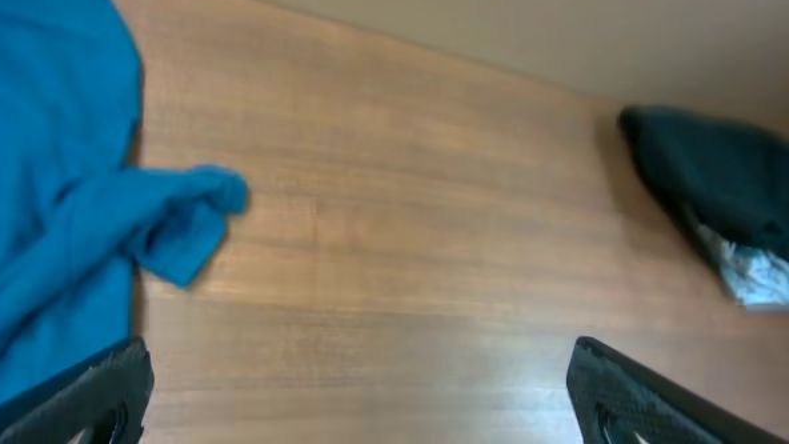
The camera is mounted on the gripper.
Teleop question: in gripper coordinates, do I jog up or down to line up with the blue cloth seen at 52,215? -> Down
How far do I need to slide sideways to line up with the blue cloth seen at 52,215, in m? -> Left 0.210 m
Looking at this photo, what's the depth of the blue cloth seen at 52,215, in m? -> 0.291 m
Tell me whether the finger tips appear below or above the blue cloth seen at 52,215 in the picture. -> Below
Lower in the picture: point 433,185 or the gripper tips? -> The gripper tips
